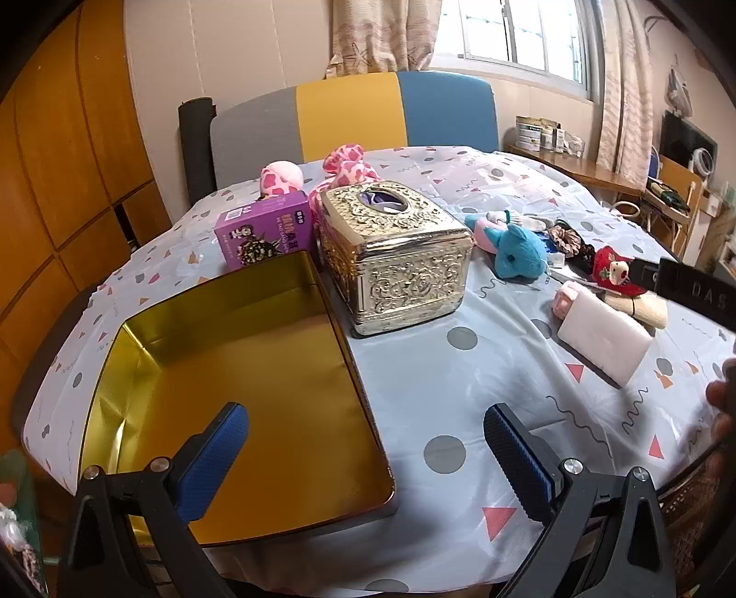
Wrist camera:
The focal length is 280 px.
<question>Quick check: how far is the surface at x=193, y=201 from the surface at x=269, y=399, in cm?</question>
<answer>Roughly 119.9 cm.</answer>
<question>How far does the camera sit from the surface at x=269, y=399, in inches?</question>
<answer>Roughly 9.1 in.</answer>
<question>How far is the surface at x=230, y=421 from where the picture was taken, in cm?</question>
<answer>Roughly 9.2 cm.</answer>
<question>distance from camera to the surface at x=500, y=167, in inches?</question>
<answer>Roughly 22.1 in.</answer>
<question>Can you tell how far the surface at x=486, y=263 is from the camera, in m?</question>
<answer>Roughly 0.350 m.</answer>
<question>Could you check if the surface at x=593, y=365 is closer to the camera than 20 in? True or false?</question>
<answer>True.</answer>
